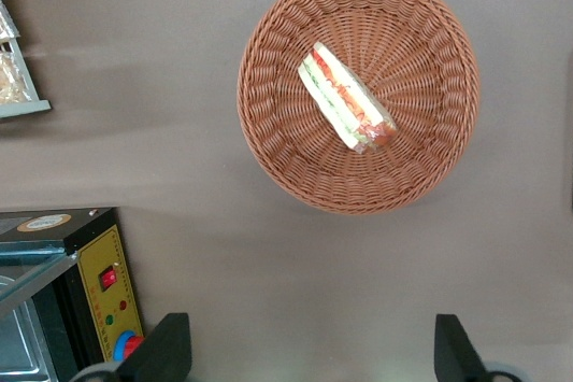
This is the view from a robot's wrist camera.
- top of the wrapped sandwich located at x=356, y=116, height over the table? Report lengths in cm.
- roughly 13.1 centimetres
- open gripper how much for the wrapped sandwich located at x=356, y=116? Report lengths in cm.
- roughly 5.6 centimetres
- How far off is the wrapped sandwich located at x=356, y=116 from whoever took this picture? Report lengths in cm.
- roughly 44.7 centimetres
